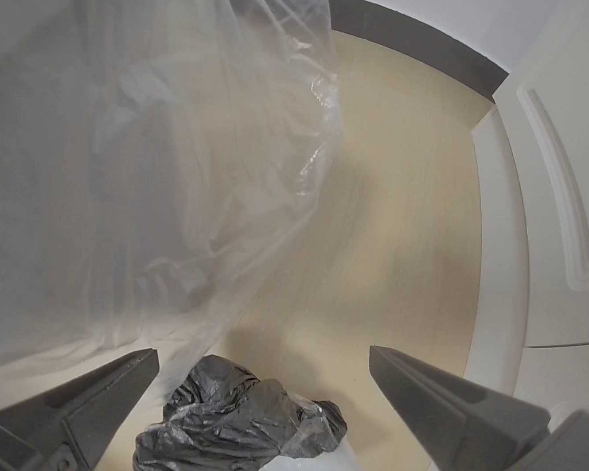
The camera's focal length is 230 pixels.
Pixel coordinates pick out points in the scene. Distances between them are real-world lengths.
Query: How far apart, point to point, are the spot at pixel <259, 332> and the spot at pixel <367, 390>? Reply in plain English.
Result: Straight-line distance, the spot at pixel <259, 332> to the spot at pixel <367, 390>: 129 millimetres.
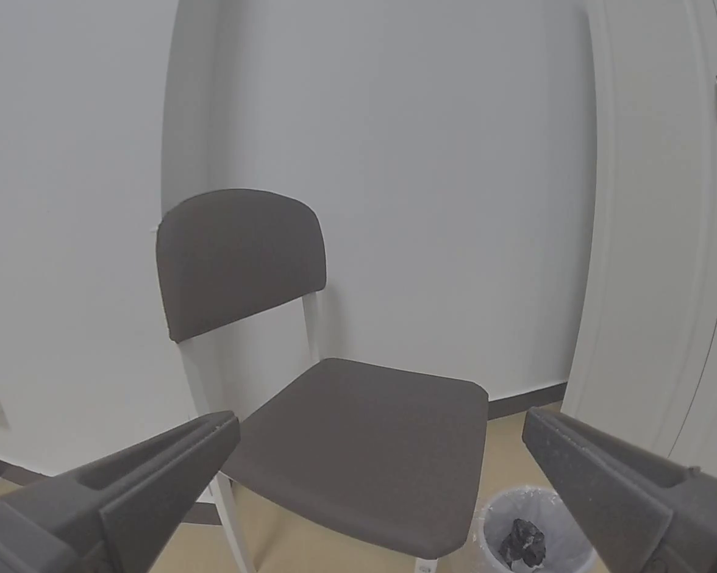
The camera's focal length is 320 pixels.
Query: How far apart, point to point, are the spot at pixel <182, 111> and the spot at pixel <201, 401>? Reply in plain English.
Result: Straight-line distance, the spot at pixel <182, 111> to the spot at pixel <201, 401>: 539 millimetres.
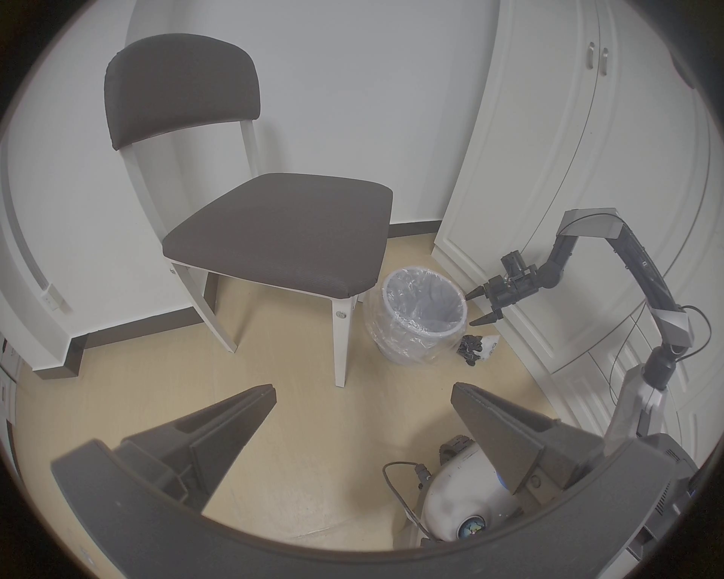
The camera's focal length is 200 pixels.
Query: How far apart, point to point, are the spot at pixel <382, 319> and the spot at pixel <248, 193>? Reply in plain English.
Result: Straight-line distance, the spot at pixel <382, 319> to the spot at pixel <248, 193>: 415 millimetres.
